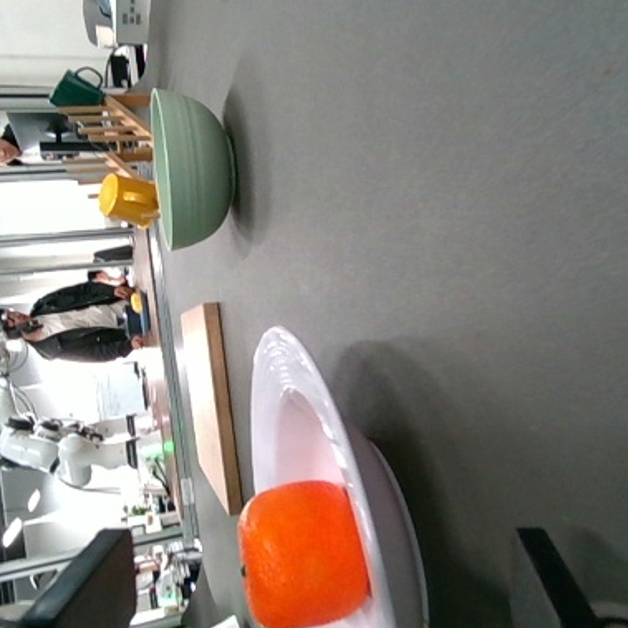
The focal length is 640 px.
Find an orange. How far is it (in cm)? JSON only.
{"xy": [299, 534], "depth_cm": 28.8}
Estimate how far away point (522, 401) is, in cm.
17.9
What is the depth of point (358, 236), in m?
0.283
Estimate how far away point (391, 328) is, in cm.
26.0
